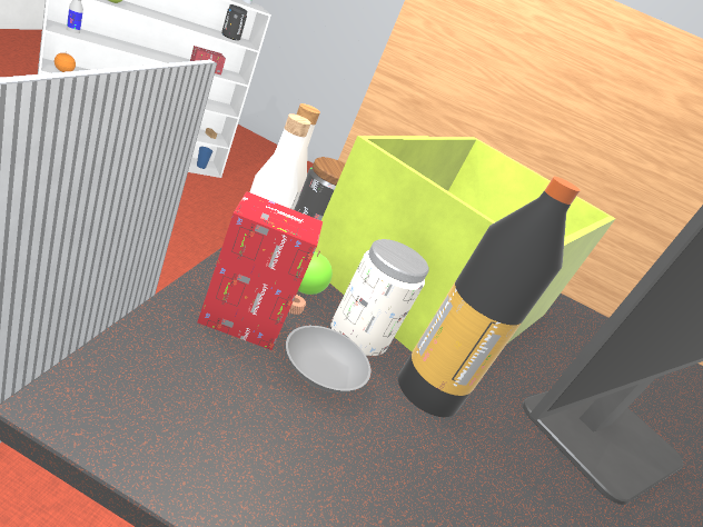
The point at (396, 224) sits thirty inches from the camera.
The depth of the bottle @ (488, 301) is twenty-three inches.
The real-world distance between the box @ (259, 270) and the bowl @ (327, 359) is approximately six inches.
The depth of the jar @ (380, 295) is twenty-six inches.
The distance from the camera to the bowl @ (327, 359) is twenty-seven inches.
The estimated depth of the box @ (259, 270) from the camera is twenty-four inches.
